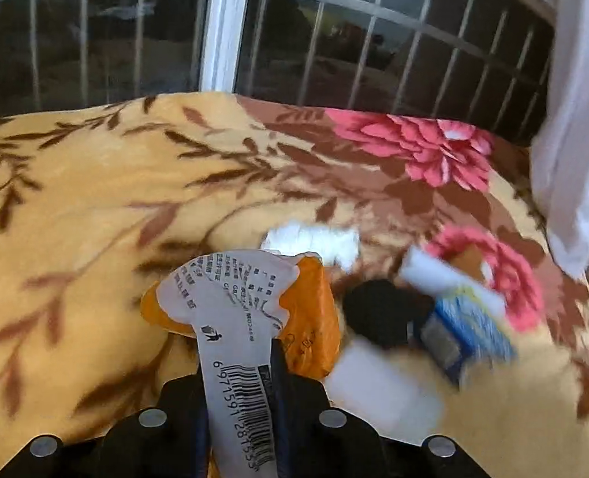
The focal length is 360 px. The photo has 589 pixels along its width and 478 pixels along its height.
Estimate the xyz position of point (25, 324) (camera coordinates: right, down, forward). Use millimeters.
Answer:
(-190, 58, 194)

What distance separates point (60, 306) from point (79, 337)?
0.03 metres

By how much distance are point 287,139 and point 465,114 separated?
560mm

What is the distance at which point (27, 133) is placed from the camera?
37.8 cm

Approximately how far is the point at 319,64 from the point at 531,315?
577 mm

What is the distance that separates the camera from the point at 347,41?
631 millimetres

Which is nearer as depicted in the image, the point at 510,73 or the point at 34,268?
the point at 34,268

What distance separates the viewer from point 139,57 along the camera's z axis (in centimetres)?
56.1

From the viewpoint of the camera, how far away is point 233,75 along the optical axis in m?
0.52

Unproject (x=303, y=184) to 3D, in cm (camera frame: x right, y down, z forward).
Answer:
(1.1, -6.5, 42.5)

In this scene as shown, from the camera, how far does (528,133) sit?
0.86 metres

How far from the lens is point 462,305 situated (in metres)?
0.28

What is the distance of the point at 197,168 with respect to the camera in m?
0.39

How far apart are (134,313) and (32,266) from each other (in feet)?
0.34

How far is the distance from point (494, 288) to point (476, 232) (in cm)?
10.4

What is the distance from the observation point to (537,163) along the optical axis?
0.51m

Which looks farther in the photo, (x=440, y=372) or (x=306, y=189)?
(x=306, y=189)

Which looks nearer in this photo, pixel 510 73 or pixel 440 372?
pixel 440 372

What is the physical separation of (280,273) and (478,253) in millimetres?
293

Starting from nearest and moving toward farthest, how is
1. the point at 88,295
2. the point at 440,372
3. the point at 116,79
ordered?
the point at 88,295 < the point at 440,372 < the point at 116,79

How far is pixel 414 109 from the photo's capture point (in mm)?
760

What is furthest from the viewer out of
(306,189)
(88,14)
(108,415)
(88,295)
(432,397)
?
(88,14)

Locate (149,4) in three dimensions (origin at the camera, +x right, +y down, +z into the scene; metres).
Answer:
(-0.238, -0.430, 0.499)
